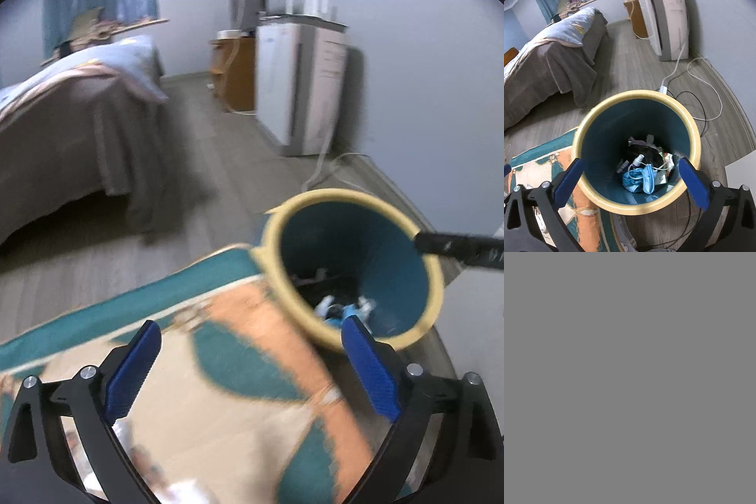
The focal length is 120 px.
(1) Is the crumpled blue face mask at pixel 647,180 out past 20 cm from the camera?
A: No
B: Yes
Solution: B
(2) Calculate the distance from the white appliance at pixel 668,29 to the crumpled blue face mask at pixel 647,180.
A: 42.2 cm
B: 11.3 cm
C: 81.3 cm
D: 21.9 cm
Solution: C
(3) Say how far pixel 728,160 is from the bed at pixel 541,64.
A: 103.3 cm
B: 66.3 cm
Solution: A
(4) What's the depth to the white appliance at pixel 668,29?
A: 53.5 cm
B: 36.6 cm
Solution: A
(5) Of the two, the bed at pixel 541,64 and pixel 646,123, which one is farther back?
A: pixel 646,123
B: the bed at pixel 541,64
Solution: B
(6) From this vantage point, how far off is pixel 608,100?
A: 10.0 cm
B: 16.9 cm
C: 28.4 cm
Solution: C
